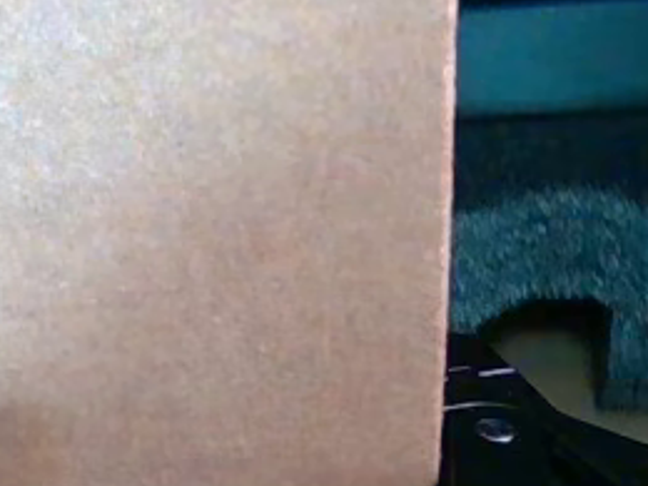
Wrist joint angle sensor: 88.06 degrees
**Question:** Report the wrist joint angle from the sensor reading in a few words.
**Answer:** 88.06 degrees

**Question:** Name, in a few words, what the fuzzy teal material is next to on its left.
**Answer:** A large flat tan surface

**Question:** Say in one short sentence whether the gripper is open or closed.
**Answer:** I can't tell, because too little of the gripper is visible.

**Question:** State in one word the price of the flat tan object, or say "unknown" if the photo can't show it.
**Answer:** Unknown

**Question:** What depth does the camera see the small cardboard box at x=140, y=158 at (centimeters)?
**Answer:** 10.4 cm

